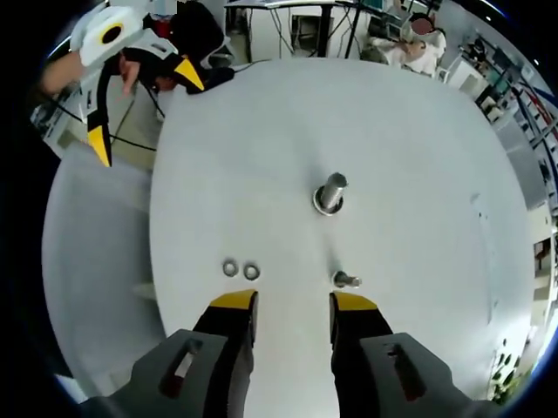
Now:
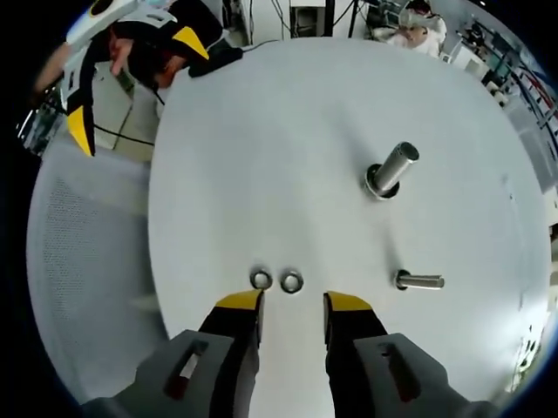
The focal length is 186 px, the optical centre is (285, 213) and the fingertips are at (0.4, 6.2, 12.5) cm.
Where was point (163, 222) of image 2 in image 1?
[162, 223]
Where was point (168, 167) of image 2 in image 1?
[168, 177]
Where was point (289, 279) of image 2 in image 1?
[250, 269]
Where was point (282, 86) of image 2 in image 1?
[264, 111]
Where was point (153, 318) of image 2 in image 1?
[149, 304]
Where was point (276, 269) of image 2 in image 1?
[241, 261]
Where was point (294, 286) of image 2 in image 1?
[253, 275]
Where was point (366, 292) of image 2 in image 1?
[310, 287]
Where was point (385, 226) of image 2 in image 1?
[328, 236]
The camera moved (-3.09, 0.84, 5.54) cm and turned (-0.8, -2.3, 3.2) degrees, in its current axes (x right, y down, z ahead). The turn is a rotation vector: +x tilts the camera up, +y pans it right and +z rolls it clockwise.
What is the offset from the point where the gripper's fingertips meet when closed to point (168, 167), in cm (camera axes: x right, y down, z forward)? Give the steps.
Match in image 1: (168, 177)
Lens distortion: too large to triangulate
Depth ≈ 18.9 cm
Right of the camera ≈ -14.2 cm
Down from the camera ≈ -5.5 cm
Offset = (right, down, depth) - fingertips = (-14.2, -5.5, 18.9) - (0.4, 6.2, 12.5) = (-14.6, -11.7, 6.4) cm
Would the fingertips close on that exact spot? no
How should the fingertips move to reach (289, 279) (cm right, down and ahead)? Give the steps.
Match in image 1: (250, 269)
Lens distortion: too large to triangulate
Depth ≈ 14.6 cm
Right of the camera ≈ 0.3 cm
Down from the camera ≈ 5.4 cm
Offset = (right, down, depth) - fingertips = (0.3, 5.4, 14.6) - (0.4, 6.2, 12.5) = (-0.1, -0.8, 2.1) cm
Would the fingertips close on that exact spot? no
